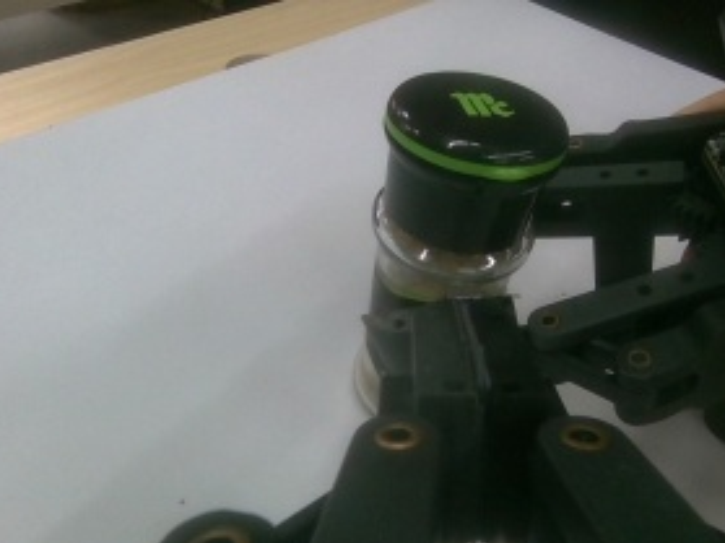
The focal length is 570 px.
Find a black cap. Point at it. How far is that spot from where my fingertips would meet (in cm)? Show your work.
Where the fingertips would meet: pixel (451, 349), depth ≈ 11.4 cm
Black cap: pixel (476, 133), depth ≈ 11.5 cm
Forward = object depth - fingertip depth = 11.5 - 11.4 = 0.1 cm
Right of the fingertips ≈ 0.6 cm
Down from the fingertips ≈ -4.4 cm
Total distance = √(forward² + right² + down²) = √(0.1² + 0.6² + (-4.4)²) = 4.4 cm
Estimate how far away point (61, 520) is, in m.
0.16
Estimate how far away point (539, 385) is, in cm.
8.1
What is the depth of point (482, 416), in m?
0.08
